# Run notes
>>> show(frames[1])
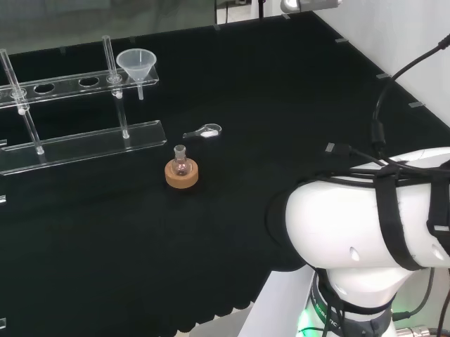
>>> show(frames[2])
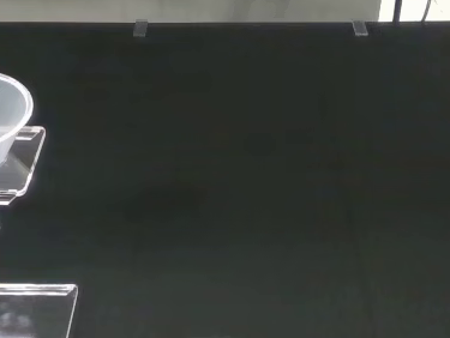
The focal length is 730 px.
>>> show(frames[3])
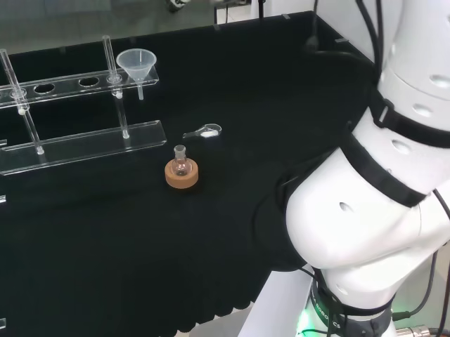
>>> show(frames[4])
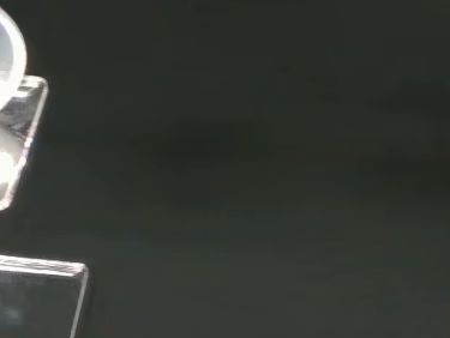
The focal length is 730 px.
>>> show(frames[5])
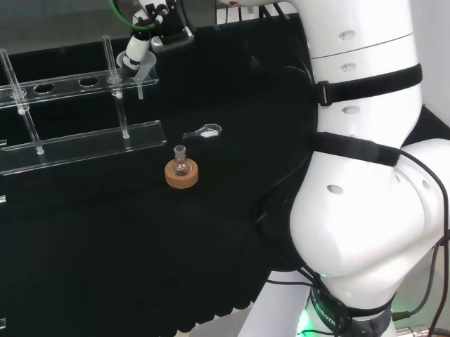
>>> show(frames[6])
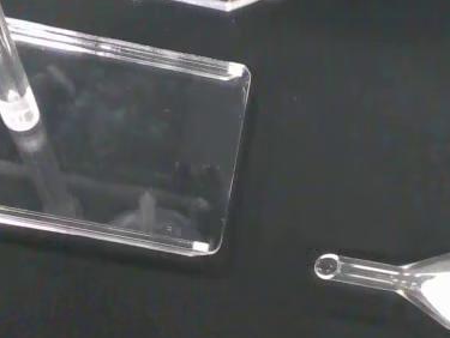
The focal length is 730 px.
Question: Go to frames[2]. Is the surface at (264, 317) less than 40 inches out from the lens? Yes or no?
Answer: Yes.

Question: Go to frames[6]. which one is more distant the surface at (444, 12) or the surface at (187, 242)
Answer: surface at (444, 12)

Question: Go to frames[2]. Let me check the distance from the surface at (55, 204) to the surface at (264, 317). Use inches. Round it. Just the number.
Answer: 10

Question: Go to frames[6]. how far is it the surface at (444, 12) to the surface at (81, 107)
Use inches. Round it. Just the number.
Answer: 8

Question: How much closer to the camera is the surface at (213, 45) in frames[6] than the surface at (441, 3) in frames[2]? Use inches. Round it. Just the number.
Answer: 88

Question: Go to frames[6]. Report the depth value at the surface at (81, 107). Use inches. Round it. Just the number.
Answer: 14

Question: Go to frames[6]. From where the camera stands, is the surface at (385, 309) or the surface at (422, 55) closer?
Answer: surface at (385, 309)

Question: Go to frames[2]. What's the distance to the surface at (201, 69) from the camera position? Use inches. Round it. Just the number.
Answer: 38

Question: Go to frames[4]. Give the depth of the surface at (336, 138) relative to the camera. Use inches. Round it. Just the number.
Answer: 23

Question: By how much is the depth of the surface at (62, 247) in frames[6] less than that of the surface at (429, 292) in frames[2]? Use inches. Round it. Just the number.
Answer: 13

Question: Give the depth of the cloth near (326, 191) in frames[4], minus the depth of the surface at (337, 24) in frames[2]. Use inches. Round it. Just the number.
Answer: -20

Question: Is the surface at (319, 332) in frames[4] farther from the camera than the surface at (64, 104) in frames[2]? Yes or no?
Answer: No.

